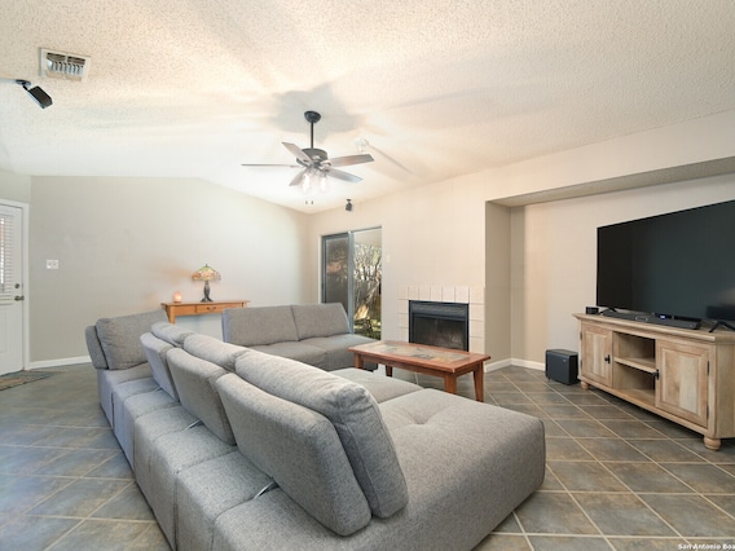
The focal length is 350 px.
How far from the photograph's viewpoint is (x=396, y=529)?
1.10 meters

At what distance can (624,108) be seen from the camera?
268cm

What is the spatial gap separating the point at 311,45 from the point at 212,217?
4.30 m

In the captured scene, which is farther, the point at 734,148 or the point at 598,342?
the point at 598,342

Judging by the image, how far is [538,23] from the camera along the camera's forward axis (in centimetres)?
192

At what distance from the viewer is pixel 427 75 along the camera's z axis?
2437 mm

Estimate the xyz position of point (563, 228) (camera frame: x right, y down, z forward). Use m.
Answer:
(2.36, -0.57, 4.16)

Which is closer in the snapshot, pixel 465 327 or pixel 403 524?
pixel 403 524

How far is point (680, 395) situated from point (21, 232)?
700 cm

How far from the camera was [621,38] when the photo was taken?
1996mm

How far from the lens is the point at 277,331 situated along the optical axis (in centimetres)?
402

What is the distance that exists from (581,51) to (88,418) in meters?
4.46

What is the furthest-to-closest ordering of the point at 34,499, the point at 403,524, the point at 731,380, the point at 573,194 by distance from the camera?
the point at 573,194 → the point at 731,380 → the point at 34,499 → the point at 403,524

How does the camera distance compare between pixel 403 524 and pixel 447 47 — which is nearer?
pixel 403 524

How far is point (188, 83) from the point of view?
2.62 metres

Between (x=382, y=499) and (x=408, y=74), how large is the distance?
2502 mm

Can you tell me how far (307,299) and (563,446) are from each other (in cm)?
537

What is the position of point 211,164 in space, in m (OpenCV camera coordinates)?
(-2.12, -1.51, 4.85)

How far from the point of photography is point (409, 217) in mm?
5180

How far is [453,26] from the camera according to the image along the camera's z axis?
6.47 feet

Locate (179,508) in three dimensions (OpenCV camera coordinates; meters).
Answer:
(-0.71, 0.88, 1.35)

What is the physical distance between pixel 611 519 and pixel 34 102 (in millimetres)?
4703

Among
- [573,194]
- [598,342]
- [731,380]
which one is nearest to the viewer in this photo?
[731,380]
